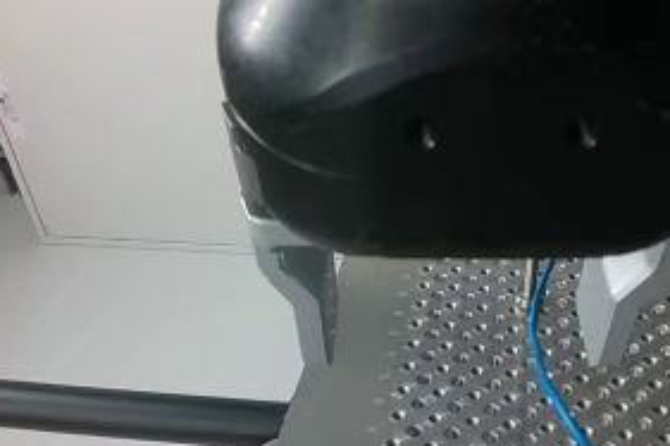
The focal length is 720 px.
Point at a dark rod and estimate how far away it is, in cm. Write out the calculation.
Location: (125, 413)
Endpoints: (87, 432), (90, 390)
Size in the image = √((90 − 87)² + (432 − 390)²) = 42 px
True size ≈ 2.6 cm
Distance from the camera = focal length × true size ÷ size in the image = 720 × 2.6 ÷ 42 = 44.6 cm
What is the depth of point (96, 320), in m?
1.55
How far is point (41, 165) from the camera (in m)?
1.66
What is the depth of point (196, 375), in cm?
141.9
